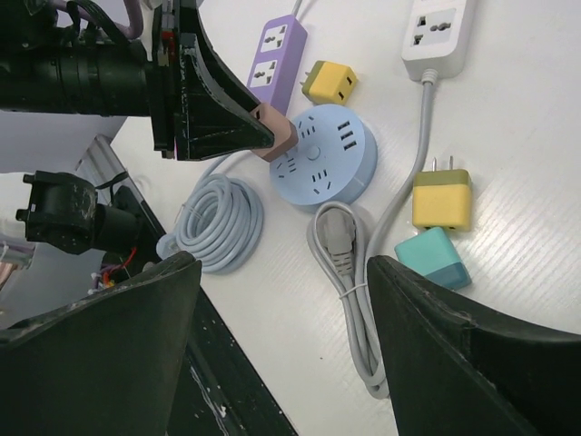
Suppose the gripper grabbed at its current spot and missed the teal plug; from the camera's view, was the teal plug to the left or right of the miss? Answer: right
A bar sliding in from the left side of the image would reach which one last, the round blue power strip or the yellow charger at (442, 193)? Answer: the yellow charger
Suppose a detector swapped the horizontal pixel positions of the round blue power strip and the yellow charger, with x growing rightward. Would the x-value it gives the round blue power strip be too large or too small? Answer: too large
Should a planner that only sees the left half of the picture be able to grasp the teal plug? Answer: no
